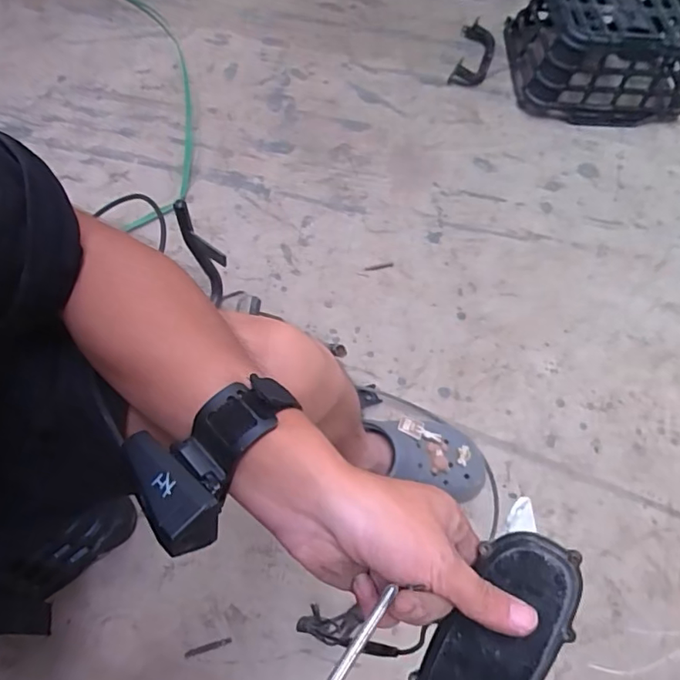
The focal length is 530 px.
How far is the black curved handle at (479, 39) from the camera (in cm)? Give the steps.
Opposite edges: (478, 20), (458, 86)
Physical size ≈ 13.2 cm
Size in the image = √((478 − 458)² + (86 − 20)²) = 69 px
Depth = focal length × physical size / size in the image = 530 × 13.2 / 69 = 101.4 cm
